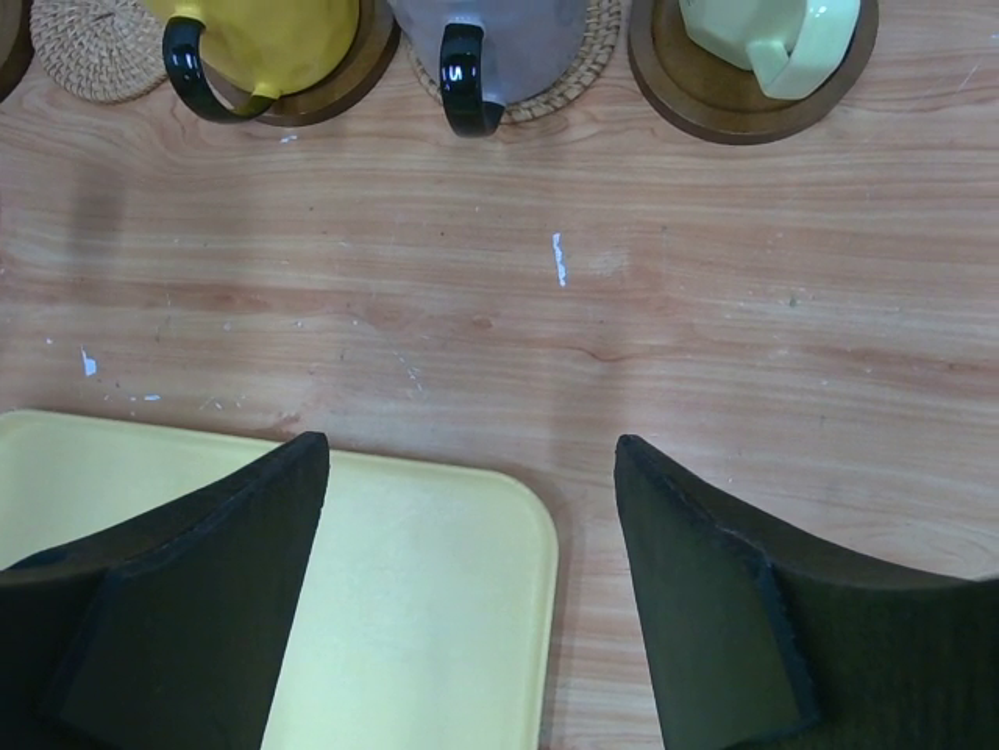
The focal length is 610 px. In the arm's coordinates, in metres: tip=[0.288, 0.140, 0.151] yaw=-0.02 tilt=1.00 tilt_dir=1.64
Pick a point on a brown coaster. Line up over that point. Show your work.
Brown coaster: at (712, 100)
Going straight down, the gripper lands at: (520, 450)
Error right in the picture: about 0.091 m
Error up in the picture: about 0.159 m
Picture right, in the arm's axes = (cos(yaw), sin(yaw)) = (cos(-0.02), sin(-0.02)) = (1.000, -0.020)
Picture up, in the arm's axes = (-sin(yaw), cos(yaw)) = (0.020, 1.000)
Move = error right * picture right + error up * picture up = 0.091 * (1.000, -0.020) + 0.159 * (0.020, 1.000) = (0.094, 0.157) m
Target = tip + move = (0.288, 0.140) + (0.094, 0.157) = (0.382, 0.297) m
Distance to move = sqrt(0.094^2 + 0.157^2) = 0.183 m
Lined up already (within 0.02 m)? 0.183 >= 0.02, so no
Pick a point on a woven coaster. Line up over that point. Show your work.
Woven coaster: at (99, 47)
Going straight down, the gripper lands at: (520, 450)
Error right in the picture: about -0.230 m
Error up in the picture: about 0.217 m
Picture right, in the arm's axes = (cos(yaw), sin(yaw)) = (cos(-0.02), sin(-0.02)) = (1.000, -0.020)
Picture up, in the arm's axes = (-sin(yaw), cos(yaw)) = (0.020, 1.000)
Move = error right * picture right + error up * picture up = -0.230 * (1.000, -0.020) + 0.217 * (0.020, 1.000) = (-0.226, 0.222) m
Target = tip + move = (0.288, 0.140) + (-0.226, 0.222) = (0.062, 0.362) m
Distance to move = sqrt((-0.226)^2 + 0.222^2) = 0.317 m
Lined up already (within 0.02 m)? 0.317 >= 0.02, so no
